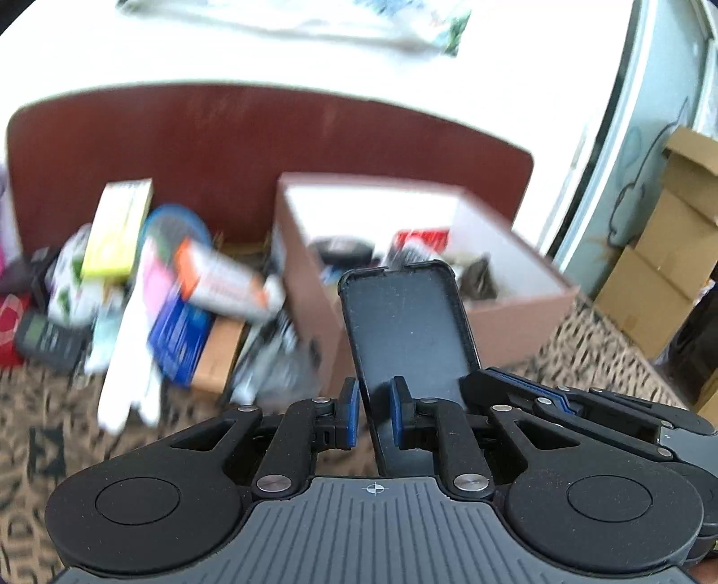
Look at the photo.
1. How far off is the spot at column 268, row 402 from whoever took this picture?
Somewhere near 0.276 metres.
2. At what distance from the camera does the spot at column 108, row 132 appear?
0.260 metres.
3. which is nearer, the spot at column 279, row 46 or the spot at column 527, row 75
That would be the spot at column 279, row 46.
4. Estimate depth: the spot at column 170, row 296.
Around 0.272 metres.
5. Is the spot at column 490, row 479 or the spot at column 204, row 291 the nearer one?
The spot at column 490, row 479 is in front.
